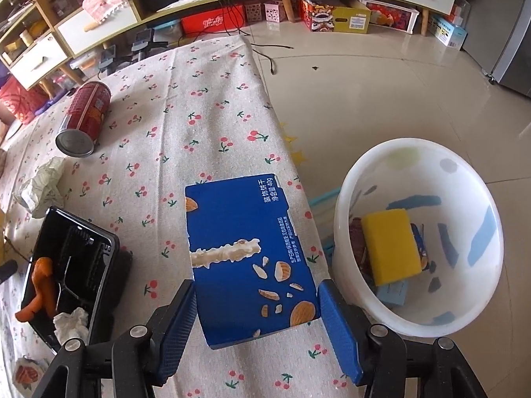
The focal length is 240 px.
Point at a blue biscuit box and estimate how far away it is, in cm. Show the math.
Pixel: (254, 283)
Edge pixels: (192, 269), (300, 246)
Apparent span = sqrt((300 - 192)**2 + (269 - 246)**2) = 110 px
Real span ~ 5.6 cm
Depth = focal length * real span / apparent span = 240 * 5.6 / 110 = 12.2 cm
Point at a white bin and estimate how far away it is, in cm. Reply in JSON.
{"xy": [417, 175], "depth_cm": 23.2}
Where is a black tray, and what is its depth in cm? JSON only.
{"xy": [91, 262], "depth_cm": 17.0}
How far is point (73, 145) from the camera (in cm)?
19.9
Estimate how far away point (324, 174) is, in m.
0.534
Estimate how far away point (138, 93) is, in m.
0.241
